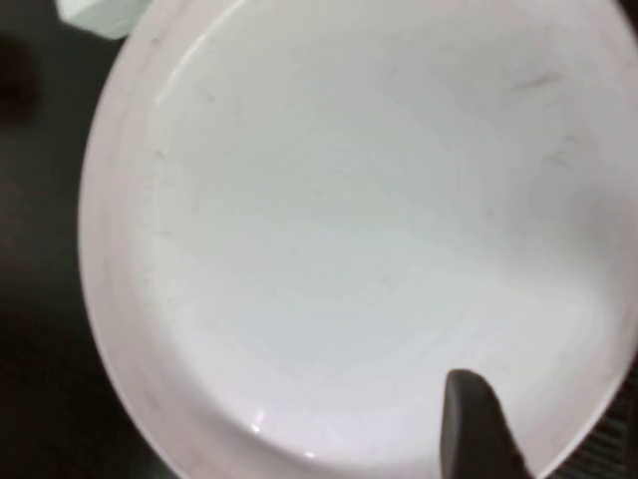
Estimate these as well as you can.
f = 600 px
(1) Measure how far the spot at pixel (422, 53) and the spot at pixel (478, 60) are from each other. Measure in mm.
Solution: 18 mm
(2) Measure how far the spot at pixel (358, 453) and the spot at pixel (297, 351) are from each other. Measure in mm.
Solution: 38 mm
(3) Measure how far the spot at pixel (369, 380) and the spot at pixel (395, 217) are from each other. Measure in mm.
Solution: 53 mm
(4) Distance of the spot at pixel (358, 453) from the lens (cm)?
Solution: 19 cm.
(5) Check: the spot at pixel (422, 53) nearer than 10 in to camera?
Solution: yes
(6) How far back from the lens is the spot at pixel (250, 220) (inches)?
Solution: Approximately 9 in.
